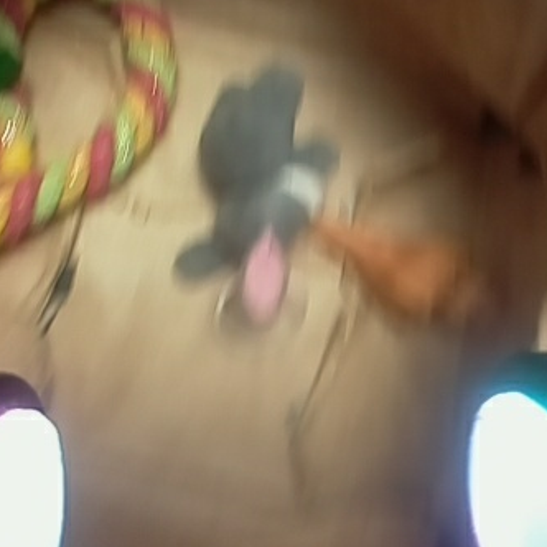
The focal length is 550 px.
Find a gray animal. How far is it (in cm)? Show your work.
Location: (266, 183)
Edges: (220, 268), (299, 78)
Apparent size = sqrt((299 - 220)^2 + (268 - 78)^2) = 206 px
True size ≈ 7.7 cm
Distance = focal length * true size / apparent size = 550 * 7.7 / 206 = 20.6 cm
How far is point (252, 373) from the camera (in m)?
0.206
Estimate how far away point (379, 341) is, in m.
0.213
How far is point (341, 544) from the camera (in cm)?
19.5
